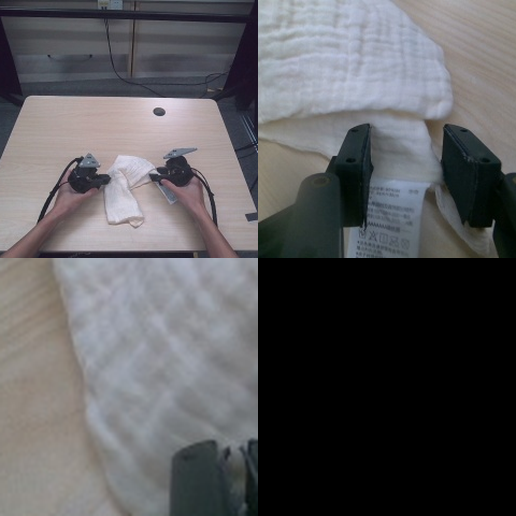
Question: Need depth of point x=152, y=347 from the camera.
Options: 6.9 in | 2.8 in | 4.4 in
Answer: 4.4 in

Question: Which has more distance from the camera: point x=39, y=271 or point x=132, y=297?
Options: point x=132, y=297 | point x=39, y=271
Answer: point x=39, y=271

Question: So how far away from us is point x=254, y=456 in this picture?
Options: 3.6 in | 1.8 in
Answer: 3.6 in

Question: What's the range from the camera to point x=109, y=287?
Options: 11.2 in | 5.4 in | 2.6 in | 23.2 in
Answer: 5.4 in

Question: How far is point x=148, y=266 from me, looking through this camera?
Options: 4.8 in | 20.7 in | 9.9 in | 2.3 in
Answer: 4.8 in

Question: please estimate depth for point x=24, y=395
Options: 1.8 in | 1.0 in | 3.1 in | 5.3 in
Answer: 5.3 in

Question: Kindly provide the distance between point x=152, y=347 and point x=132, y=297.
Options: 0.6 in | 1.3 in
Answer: 0.6 in

